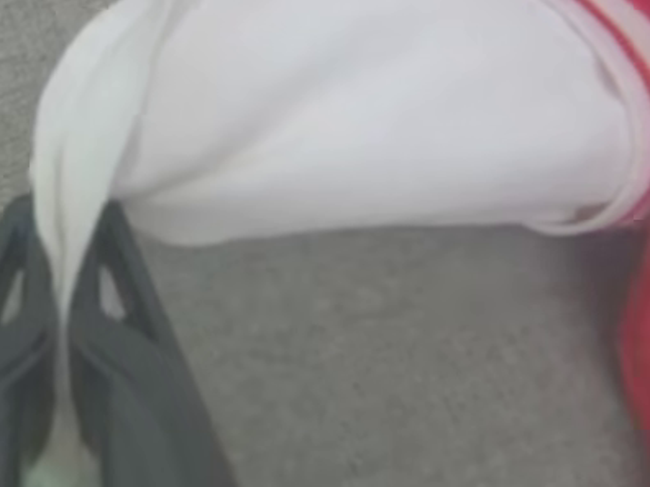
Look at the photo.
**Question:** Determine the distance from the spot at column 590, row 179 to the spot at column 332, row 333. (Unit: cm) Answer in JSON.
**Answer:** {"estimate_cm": 5.1}

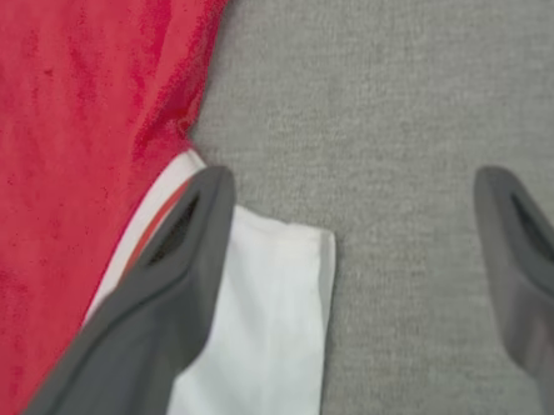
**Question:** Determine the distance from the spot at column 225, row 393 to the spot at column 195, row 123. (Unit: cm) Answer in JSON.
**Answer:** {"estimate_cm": 9.5}

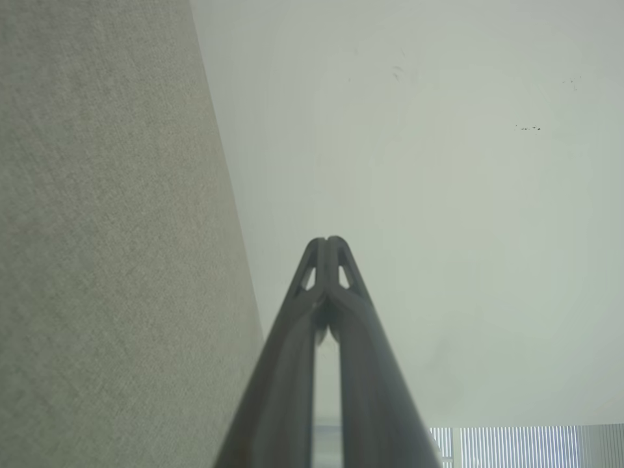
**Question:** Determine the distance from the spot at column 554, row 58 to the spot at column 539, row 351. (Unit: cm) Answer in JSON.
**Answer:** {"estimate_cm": 73.7}

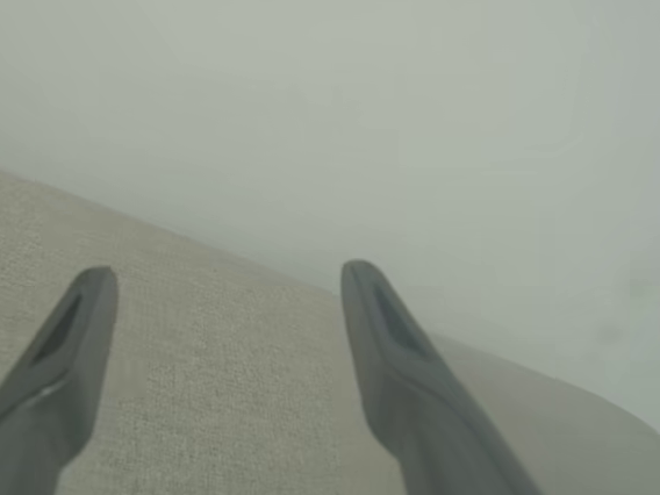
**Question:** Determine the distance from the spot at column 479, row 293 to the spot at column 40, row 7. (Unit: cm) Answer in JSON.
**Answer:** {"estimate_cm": 62.6}

